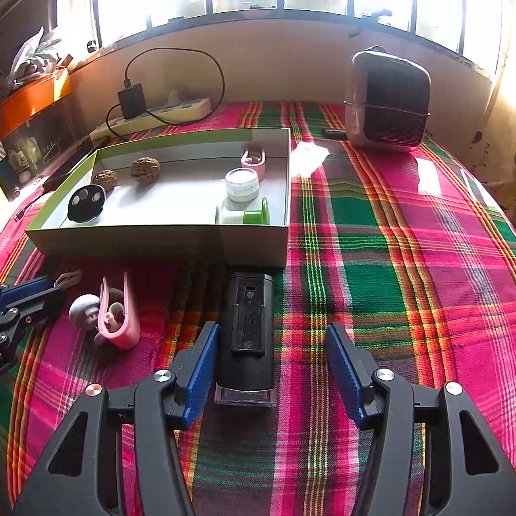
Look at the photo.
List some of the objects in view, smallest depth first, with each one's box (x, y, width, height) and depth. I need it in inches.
1. black rectangular device: [215, 273, 61, 133]; 3.9 in
2. pink clip: [97, 272, 43, 78]; 4.3 in
3. clear round container: [225, 168, 34, 34]; 7.2 in
4. black round object: [68, 184, 38, 39]; 7.2 in
5. shallow green white box: [26, 128, 265, 139]; 7.3 in
6. walnut: [93, 170, 25, 23]; 8.0 in
7. walnut: [131, 157, 29, 28]; 8.0 in
8. pink clip: [241, 146, 24, 36]; 8.3 in
9. black power adapter: [118, 81, 29, 39]; 12.9 in
10. white power strip: [90, 98, 121, 45]; 13.4 in

